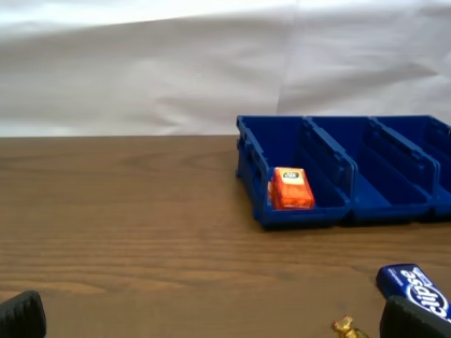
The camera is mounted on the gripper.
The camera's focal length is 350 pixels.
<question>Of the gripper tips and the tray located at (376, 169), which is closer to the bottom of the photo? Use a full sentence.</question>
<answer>The gripper tips are nearer the bottom of the photo than the tray located at (376, 169).</answer>
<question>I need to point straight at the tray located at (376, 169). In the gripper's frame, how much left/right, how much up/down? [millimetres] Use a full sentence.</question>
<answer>To center the tray located at (376, 169) on the tool axis, the gripper moves 209 millimetres to the right and 117 millimetres down.</answer>
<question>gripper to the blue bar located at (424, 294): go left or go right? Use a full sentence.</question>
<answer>For alignment with the blue bar located at (424, 294), the direction of travel is right.</answer>
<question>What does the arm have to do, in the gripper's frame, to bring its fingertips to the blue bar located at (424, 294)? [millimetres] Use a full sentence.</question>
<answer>In the end effector's own frame, reaching the blue bar located at (424, 294) takes a move of 174 millimetres to the right, 136 millimetres down and 160 millimetres forward.</answer>
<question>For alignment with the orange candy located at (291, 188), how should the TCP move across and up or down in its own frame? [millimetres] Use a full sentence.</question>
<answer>To line the gripper up with the orange candy located at (291, 188) in its own frame, it should move 78 millimetres to the right and 103 millimetres down.</answer>
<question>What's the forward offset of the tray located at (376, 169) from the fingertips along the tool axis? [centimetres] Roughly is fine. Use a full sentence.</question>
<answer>In the gripper's forward direction, the gap from the tips to the tray located at (376, 169) measures 38 centimetres.</answer>
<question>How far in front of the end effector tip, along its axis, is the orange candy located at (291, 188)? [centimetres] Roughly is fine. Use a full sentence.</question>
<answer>The axial distance from the jaws to the orange candy located at (291, 188) is 28 centimetres.</answer>
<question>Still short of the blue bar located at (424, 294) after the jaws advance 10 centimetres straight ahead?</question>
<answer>Yes</answer>
